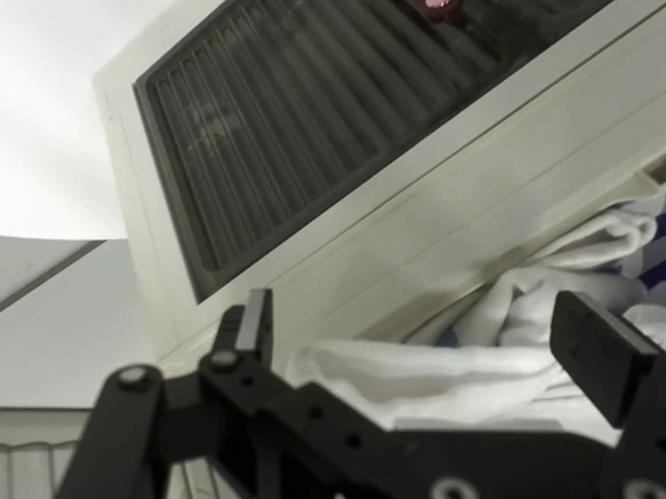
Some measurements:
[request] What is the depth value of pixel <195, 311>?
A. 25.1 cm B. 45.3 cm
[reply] A
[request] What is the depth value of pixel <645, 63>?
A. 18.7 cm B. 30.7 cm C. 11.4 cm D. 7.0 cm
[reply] A
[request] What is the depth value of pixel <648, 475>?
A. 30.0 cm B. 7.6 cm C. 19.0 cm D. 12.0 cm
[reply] B
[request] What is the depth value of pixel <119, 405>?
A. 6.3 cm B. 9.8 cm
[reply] B
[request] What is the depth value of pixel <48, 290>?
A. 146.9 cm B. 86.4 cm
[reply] B
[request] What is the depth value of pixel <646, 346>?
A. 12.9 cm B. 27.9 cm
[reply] A
